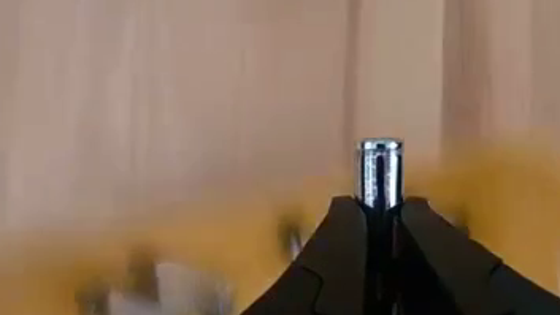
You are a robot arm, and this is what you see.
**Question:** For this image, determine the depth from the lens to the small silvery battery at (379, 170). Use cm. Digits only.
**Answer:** 9.8

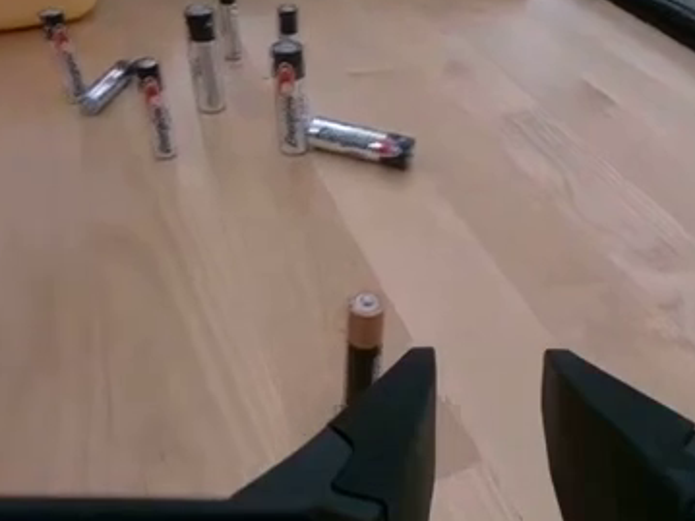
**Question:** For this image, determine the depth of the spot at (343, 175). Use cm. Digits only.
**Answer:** 28.7

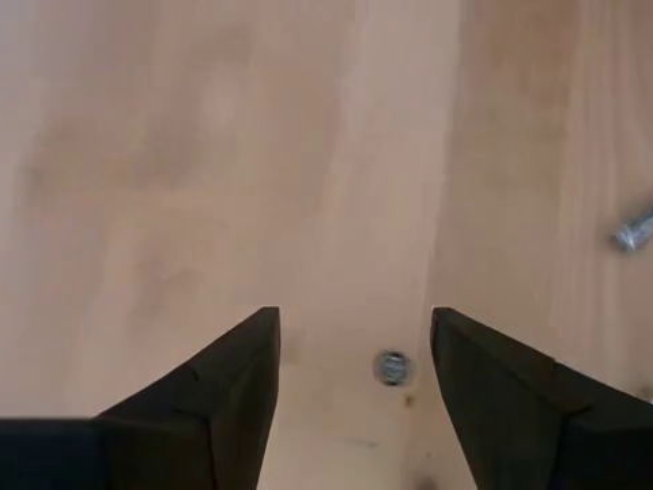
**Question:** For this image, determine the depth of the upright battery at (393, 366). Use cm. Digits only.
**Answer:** 17.4

